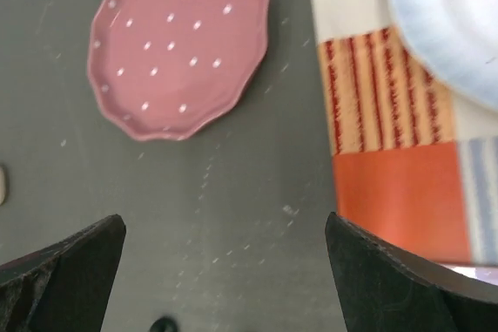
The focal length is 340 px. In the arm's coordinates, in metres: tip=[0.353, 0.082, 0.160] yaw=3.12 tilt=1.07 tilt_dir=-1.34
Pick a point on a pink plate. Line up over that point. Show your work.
Pink plate: pixel (179, 47)
Where the gripper would land: (298, 224)
Error right in the picture ≈ -0.107 m
Error up in the picture ≈ 0.168 m
Picture right, in the arm's axes = (cos(yaw), sin(yaw)) = (cos(3.12), sin(3.12)) = (-1.000, 0.022)
Picture up, in the arm's axes = (-sin(yaw), cos(yaw)) = (-0.022, -1.000)
Move = error right · picture right + error up · picture up = -0.107 · (-1.000, 0.022) + 0.168 · (-0.022, -1.000) = (0.103, -0.170) m
Goal = tip + move = (0.353, 0.082) + (0.103, -0.170) = (0.456, -0.088) m
Distance to move = √(0.103² + (-0.170)²) = 0.199 m
Lined up before moving (within 0.02 m)? 0.199 ≥ 0.02, so no
